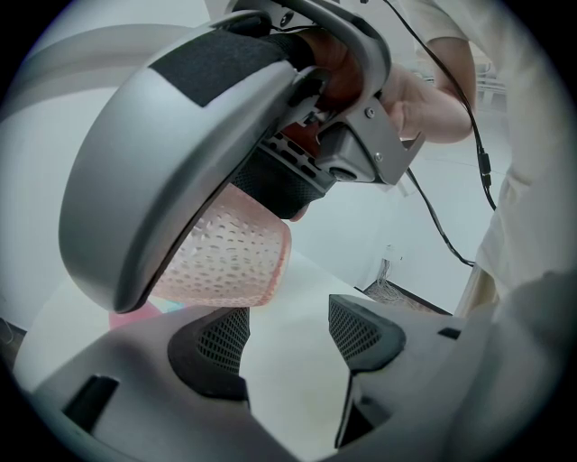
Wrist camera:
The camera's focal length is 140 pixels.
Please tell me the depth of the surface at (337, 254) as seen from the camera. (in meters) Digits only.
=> 1.07
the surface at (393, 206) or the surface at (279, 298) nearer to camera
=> surface at (279, 298)
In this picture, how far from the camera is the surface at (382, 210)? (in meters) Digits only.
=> 1.43
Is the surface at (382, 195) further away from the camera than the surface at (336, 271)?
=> yes
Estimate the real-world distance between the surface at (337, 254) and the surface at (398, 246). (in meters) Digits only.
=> 1.56
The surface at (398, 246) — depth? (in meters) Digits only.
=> 1.85
